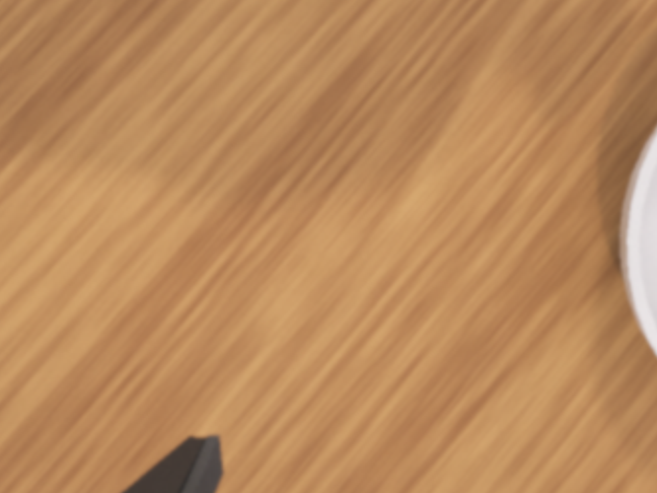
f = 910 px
Relative to the camera, pixel <148, 46> sits at a depth of 20.9 cm.
The camera is separated from pixel <604, 304> by 23.7 cm.
distance from pixel <46, 14> to pixel <166, 113> is roughly 3.2 cm
The distance between the lens and pixel <549, 36> is 22.7 cm.
The photo places pixel <166, 113> at a depth of 21.1 cm.
